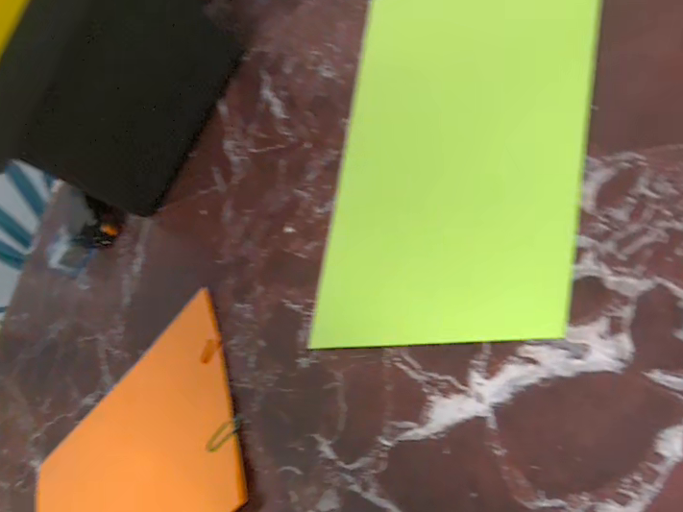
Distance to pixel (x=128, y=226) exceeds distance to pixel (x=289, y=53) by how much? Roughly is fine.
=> 8 centimetres
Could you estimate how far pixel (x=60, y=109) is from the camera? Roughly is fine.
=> 46 centimetres
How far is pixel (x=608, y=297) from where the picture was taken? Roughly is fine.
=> 24 centimetres
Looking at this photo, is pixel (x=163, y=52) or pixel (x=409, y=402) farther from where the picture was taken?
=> pixel (x=163, y=52)
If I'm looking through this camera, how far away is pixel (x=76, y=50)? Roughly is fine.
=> 45 centimetres
